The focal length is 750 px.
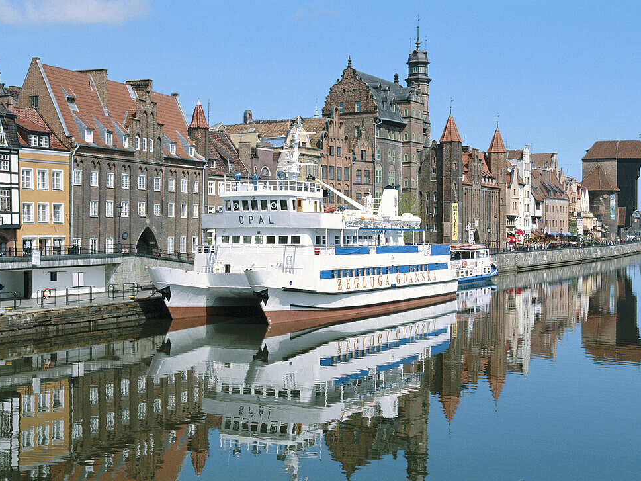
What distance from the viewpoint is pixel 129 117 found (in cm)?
5806

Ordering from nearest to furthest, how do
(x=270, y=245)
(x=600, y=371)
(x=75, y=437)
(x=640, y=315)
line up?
(x=75, y=437), (x=600, y=371), (x=270, y=245), (x=640, y=315)

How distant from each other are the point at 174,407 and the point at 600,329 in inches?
1228

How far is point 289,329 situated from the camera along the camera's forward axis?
4386 centimetres

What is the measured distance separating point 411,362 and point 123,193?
2936 cm

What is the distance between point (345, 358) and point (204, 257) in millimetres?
13662

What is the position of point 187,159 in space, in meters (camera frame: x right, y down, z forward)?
(-11.19, -6.84, 63.16)

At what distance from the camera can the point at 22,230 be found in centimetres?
4829

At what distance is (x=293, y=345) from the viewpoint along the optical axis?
3977cm

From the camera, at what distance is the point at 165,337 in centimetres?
4116

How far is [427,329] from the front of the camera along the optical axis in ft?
153

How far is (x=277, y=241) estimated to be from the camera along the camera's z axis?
45.7 metres

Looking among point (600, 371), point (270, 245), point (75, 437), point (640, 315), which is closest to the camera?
point (75, 437)

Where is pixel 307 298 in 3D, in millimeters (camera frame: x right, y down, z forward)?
(-754, 3485, 45026)

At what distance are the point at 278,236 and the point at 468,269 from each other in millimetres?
34955

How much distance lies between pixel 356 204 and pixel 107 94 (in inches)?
865

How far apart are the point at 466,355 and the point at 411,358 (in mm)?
3276

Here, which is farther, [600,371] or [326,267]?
[326,267]

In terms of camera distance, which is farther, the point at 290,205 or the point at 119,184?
the point at 119,184

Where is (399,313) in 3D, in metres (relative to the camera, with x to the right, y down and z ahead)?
(5.47, 5.10, 52.34)

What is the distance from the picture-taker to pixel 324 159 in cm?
7995

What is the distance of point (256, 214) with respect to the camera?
45866mm
